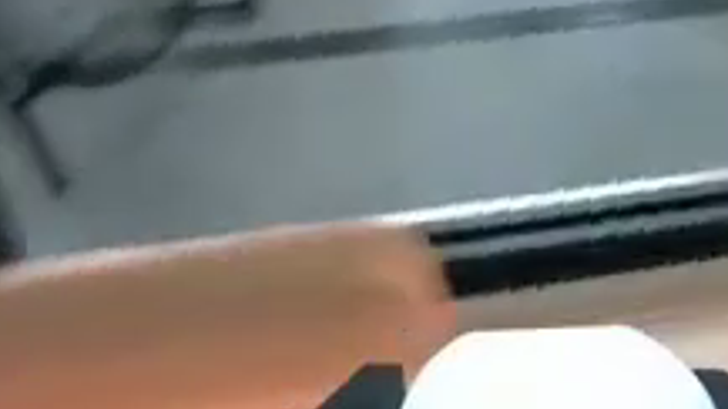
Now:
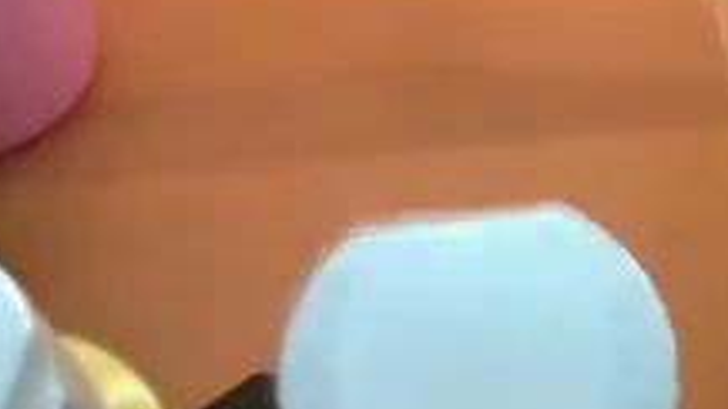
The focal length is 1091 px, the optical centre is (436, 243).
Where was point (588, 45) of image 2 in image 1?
out of view
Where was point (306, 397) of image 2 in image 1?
moved
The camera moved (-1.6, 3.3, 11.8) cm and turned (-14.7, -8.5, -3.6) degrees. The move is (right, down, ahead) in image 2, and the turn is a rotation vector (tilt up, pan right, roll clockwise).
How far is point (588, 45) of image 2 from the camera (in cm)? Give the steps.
In image 1: out of view, so can't triangulate
Depth by eye ≈ 21.5 cm
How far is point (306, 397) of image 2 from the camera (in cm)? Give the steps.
In image 1: it moved, so can't triangulate
Depth by eye ≈ 7.3 cm
